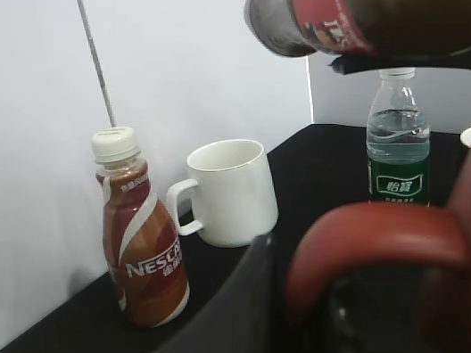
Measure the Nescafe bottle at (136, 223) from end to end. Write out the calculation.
True size ≈ 16.1 cm
Edge pixels: (115, 128), (159, 324)
Apparent size = √((159 - 115)² + (324 - 128)²) = 201 px
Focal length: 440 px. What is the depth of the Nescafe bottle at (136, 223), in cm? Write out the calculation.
Distance = focal length × true size / apparent size = 440 × 16.1 / 201 = 35.2 cm
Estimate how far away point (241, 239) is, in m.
0.447
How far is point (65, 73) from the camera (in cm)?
38.7
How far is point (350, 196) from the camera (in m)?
0.517
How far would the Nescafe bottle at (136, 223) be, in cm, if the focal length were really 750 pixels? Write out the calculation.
Distance = focal length × true size / apparent size = 750 × 16.1 / 201 = 60.1 cm
